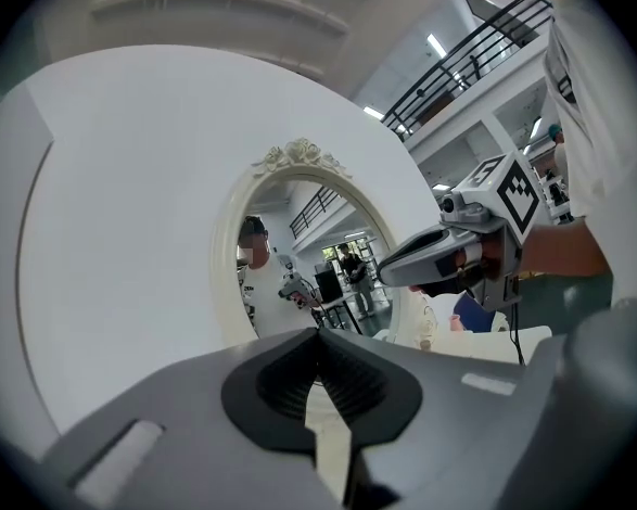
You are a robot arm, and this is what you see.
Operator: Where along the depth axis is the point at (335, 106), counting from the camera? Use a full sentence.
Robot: The z-distance from the camera to the point at (335, 106) is 25.4 in.
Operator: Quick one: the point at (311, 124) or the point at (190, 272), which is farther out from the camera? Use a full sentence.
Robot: Of the point at (190, 272) and the point at (311, 124), the more distant from the viewpoint is the point at (311, 124).
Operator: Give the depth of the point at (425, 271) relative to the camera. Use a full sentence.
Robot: Along the camera's viewing axis, the point at (425, 271) is 5.5 in out.
